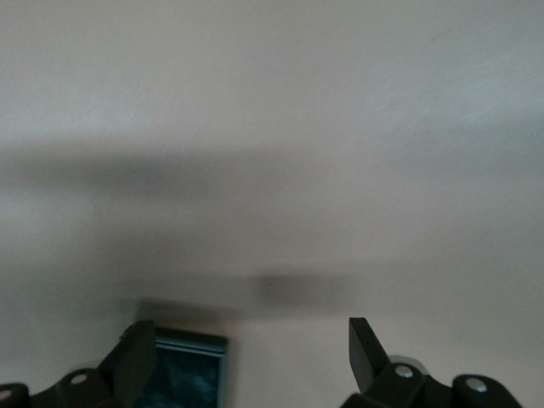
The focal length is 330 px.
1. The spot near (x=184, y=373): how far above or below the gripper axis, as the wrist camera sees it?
down by 54 mm
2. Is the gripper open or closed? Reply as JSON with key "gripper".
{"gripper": "open"}
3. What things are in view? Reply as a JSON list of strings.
["black gripper fingers", "dark teal rectangular object with a rim", "grey surface"]
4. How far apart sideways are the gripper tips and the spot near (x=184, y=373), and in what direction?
left by 47 mm
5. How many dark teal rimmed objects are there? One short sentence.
There is one dark teal rimmed object.
